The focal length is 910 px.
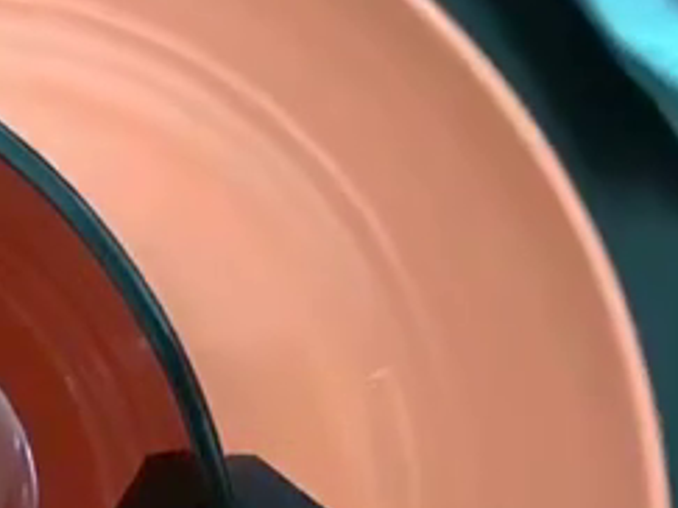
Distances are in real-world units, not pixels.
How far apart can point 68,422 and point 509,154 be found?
0.081 m

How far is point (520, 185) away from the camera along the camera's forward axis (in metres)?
0.154

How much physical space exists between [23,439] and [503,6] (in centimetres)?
12.7

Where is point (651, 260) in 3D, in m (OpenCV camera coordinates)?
(0.057, 0.002, 0.187)

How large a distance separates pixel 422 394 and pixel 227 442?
3.6 centimetres

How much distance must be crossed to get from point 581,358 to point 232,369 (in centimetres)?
5.8

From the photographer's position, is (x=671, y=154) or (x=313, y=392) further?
(x=671, y=154)

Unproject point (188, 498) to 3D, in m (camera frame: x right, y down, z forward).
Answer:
(-0.015, 0.024, 0.087)

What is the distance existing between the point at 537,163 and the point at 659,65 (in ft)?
0.111

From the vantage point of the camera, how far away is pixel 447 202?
160mm

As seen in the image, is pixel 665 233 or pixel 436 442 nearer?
pixel 436 442

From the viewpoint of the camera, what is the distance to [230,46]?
0.540 feet

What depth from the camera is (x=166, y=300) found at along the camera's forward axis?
0.549 ft

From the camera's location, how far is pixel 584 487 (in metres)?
0.152

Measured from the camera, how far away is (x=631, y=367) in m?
0.149

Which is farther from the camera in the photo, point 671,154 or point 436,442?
point 671,154

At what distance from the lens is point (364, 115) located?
162mm

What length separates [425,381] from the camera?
6.46 inches

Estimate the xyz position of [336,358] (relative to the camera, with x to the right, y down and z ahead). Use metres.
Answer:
(-0.001, 0.019, 0.166)

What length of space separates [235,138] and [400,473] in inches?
2.64

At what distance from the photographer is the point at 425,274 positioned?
163mm
